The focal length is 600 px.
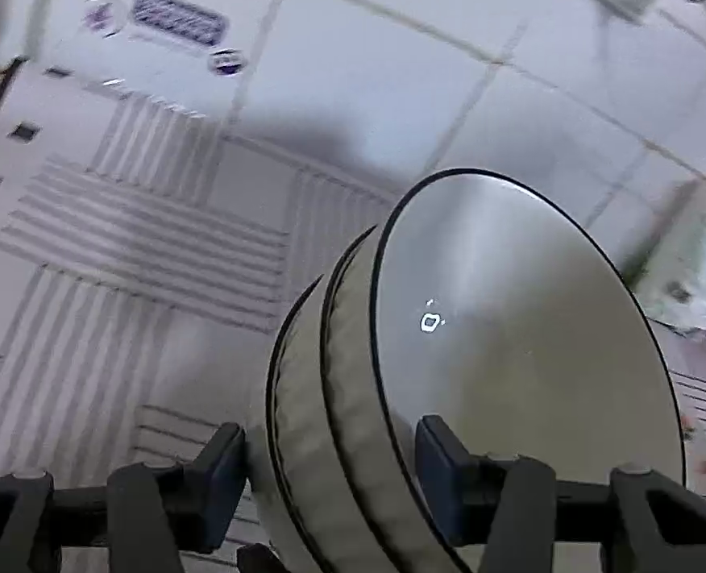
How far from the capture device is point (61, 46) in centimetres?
35.2

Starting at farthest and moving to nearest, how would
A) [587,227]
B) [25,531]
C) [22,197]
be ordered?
[587,227]
[22,197]
[25,531]

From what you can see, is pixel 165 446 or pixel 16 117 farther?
pixel 16 117

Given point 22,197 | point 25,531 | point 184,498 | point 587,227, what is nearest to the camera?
point 25,531

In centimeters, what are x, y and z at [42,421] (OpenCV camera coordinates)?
(-13.1, 5.7, 22.8)

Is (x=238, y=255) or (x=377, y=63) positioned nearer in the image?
(x=238, y=255)

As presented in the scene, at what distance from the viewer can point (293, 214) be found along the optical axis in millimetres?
375

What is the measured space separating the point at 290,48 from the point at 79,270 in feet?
0.634

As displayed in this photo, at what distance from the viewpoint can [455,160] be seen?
43.2 centimetres

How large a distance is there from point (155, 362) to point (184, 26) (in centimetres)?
21.8

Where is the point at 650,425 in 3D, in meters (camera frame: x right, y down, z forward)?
(0.095, 0.044, 0.173)

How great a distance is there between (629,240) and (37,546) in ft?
1.676

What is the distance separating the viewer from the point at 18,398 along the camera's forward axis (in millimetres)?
229

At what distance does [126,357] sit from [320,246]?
144mm

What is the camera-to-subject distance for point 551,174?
43.9 cm

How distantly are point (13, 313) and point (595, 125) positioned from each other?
0.392 metres

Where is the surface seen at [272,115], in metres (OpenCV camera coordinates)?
(-0.055, -0.118, 0.402)

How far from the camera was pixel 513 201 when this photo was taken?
0.175m

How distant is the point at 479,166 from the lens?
17.13 inches

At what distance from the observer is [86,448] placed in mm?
231

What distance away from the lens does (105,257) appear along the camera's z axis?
11.59 inches

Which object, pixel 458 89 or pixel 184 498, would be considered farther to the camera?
pixel 458 89

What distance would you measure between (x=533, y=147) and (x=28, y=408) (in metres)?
0.367
